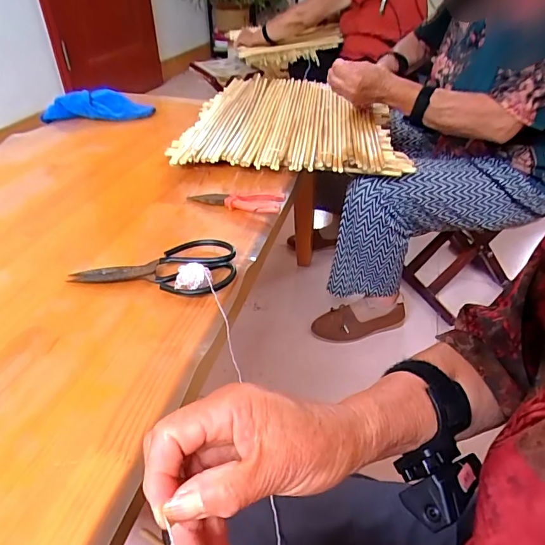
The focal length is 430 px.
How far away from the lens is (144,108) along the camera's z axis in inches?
37.49

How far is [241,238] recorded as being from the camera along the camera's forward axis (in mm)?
584

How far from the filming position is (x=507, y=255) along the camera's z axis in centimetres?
131.7

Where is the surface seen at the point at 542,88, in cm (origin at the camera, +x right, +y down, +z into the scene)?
(42.1, -28.7, 66.5)

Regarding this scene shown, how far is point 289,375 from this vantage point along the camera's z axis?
95.3cm

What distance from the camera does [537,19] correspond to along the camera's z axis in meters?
0.725

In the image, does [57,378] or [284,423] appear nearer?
[284,423]

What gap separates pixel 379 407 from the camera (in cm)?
26.1

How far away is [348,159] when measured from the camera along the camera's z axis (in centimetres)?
70.2

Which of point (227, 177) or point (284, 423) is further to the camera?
point (227, 177)

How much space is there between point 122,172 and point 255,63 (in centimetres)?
101.4

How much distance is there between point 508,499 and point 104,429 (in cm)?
30.5

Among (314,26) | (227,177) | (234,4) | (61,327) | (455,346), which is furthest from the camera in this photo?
(234,4)

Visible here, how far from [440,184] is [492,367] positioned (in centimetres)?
52.6

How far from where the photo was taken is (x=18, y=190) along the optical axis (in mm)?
690

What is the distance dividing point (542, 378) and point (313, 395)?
68.0cm

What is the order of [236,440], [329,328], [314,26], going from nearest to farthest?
[236,440], [329,328], [314,26]

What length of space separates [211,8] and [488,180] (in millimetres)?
2031

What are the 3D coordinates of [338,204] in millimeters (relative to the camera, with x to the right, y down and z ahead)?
(183, -188, 1177)

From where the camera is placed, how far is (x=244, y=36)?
1495 millimetres

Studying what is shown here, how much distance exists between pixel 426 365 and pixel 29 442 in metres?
0.324

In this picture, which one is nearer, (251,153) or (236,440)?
(236,440)

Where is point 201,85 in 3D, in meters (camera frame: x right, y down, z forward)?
(-0.375, -0.982, 2.247)
